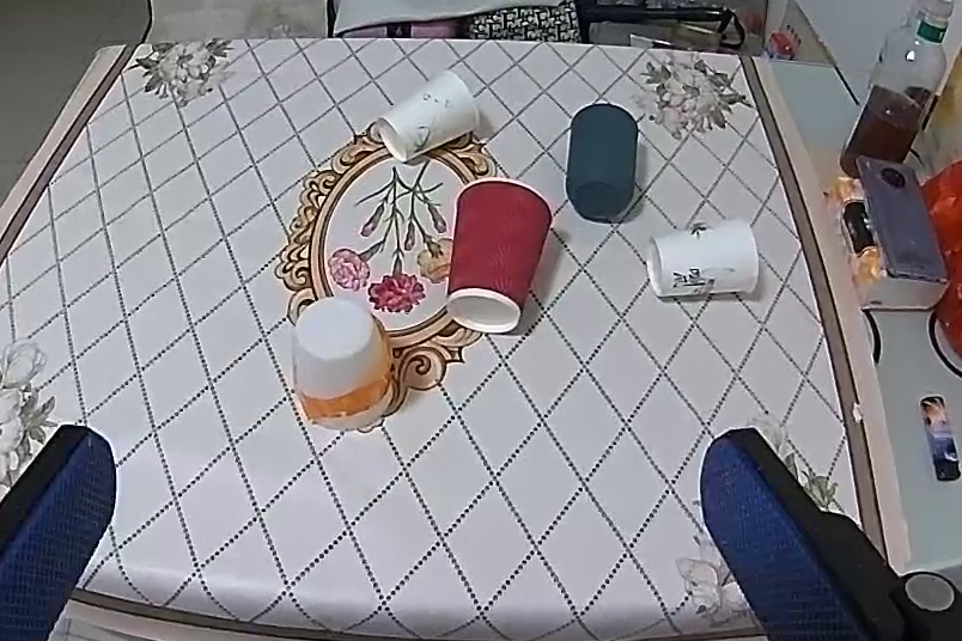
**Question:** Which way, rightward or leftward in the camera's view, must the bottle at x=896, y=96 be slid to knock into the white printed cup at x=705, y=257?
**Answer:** leftward

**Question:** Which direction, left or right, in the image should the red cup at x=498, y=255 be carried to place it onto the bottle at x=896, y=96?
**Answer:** right

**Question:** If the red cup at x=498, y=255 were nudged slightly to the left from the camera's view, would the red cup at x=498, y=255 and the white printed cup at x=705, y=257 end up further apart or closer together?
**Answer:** further apart

